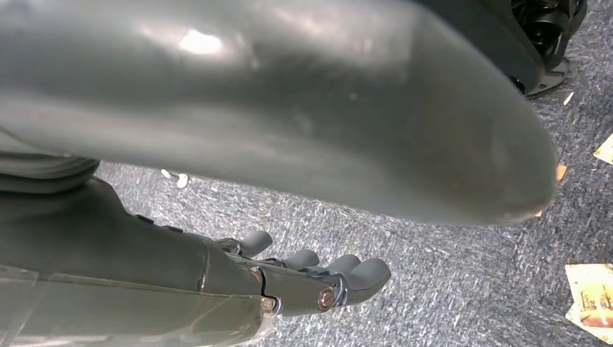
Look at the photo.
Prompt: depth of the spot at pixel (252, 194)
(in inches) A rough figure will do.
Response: 35 inches.

